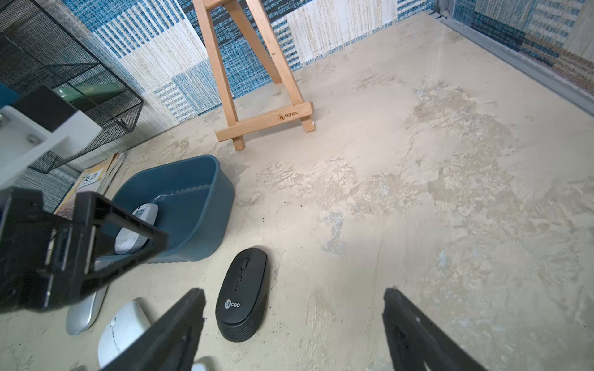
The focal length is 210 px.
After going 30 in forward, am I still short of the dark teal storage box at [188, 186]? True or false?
false
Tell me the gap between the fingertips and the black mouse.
~6.8 in
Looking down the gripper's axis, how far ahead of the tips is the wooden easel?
~12.0 in
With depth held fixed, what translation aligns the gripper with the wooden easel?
right: 0.3 in; up: 1.3 in
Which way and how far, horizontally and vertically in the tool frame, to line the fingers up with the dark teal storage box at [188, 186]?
left: 8.5 in; down: 4.2 in
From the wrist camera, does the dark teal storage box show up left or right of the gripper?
left
